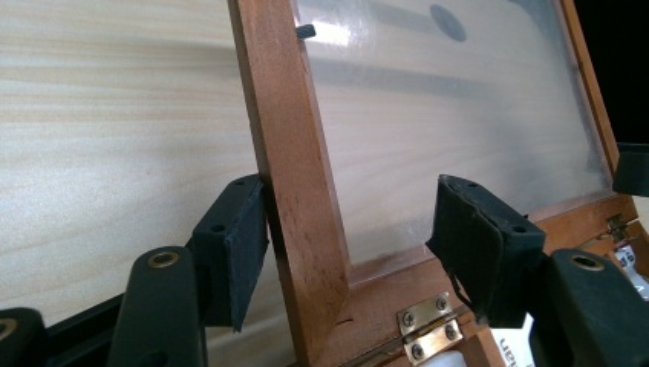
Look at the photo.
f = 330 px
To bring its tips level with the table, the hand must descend 5.0 centimetres.
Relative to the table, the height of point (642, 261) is 4.7 centimetres.
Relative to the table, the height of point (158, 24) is 0.0 centimetres.
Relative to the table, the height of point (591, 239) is 5.0 centimetres.
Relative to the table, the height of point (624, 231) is 5.1 centimetres.
